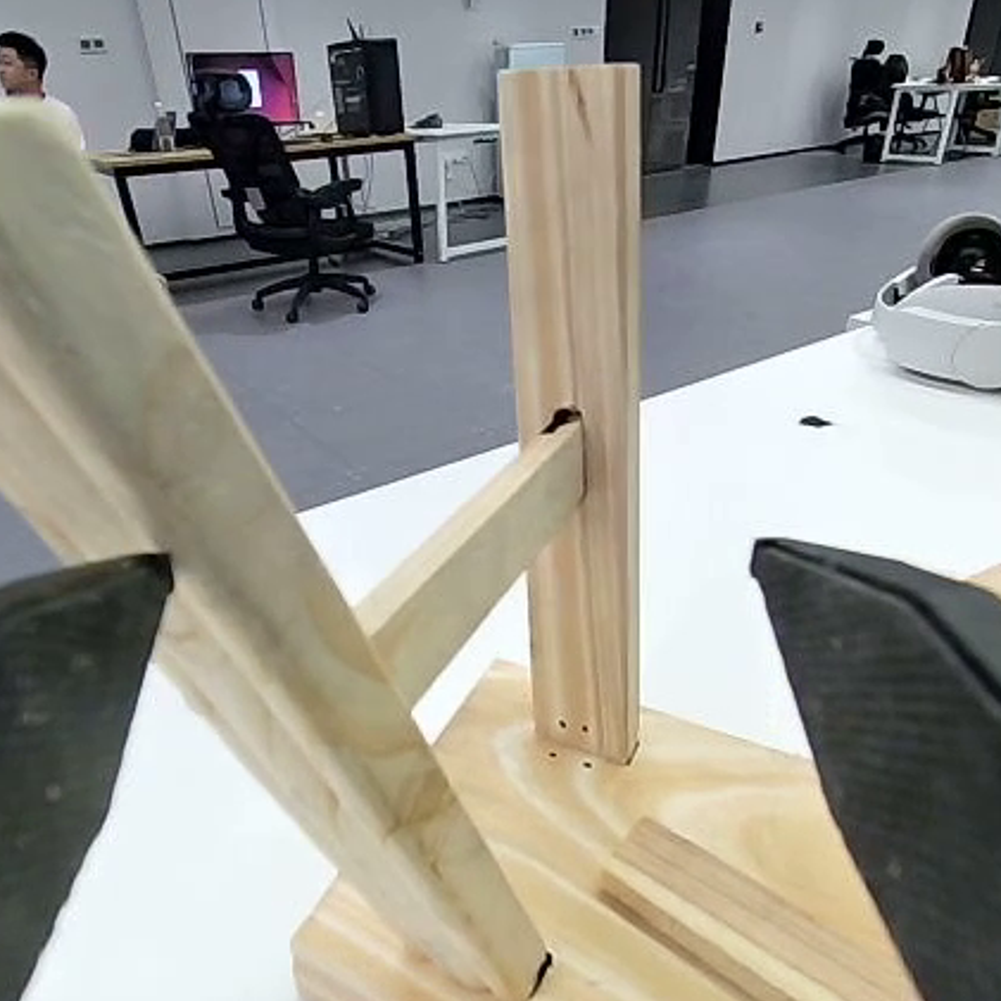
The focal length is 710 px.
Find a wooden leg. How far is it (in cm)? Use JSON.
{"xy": [571, 146], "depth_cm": 17.1}
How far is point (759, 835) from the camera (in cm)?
22.8
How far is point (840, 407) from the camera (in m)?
0.581
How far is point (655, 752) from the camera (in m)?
0.260
